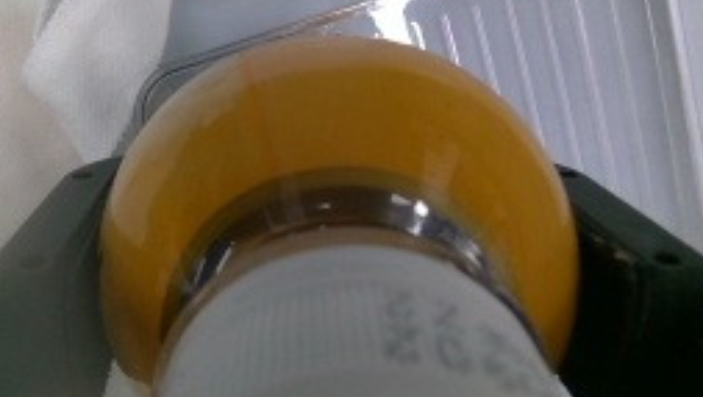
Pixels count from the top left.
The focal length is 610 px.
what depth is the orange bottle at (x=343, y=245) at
6.6cm

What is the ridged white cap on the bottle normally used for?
It is used to close the bottle and keep its contents inside.

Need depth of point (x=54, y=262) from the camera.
7.3cm

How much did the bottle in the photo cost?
The photo can't show what the bottle cost, so I can't tell.

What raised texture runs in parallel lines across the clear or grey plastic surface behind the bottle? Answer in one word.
Ridges

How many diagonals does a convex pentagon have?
Five diagonals

